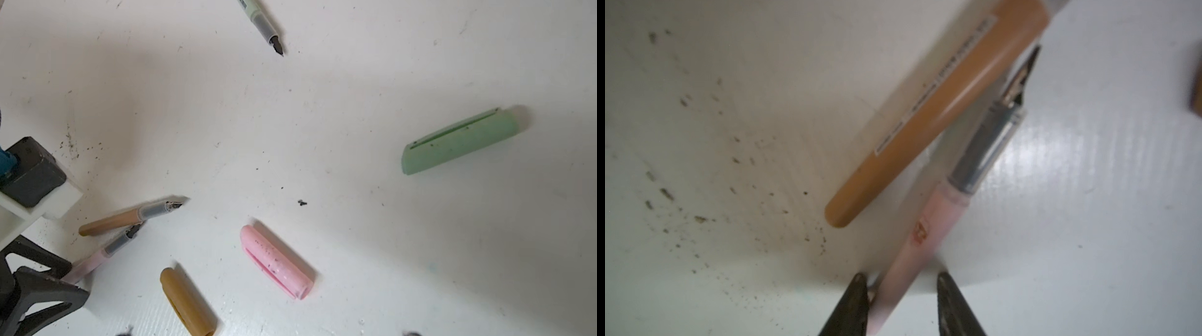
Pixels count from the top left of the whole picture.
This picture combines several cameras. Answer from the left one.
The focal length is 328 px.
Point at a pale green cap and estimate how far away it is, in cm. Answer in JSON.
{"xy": [460, 142], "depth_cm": 17.9}
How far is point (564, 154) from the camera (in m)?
0.164
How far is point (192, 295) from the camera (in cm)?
24.5
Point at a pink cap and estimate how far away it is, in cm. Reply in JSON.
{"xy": [274, 261], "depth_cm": 20.9}
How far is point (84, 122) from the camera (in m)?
0.358
